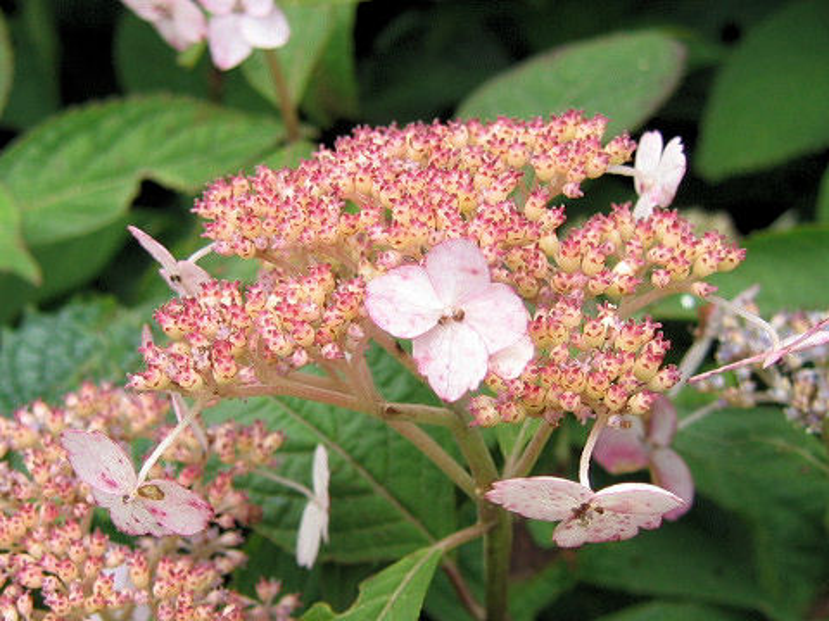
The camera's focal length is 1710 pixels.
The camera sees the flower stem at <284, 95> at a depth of 40.9 cm.
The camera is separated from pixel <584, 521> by 25.5 cm.
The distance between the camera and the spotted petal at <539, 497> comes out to 25.2 cm.
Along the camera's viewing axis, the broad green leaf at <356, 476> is 32.6 cm out.
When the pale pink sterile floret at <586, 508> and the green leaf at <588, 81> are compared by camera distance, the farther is the green leaf.
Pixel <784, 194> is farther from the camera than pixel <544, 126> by 15.6 cm.
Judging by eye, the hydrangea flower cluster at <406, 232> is 26.1 cm from the camera.
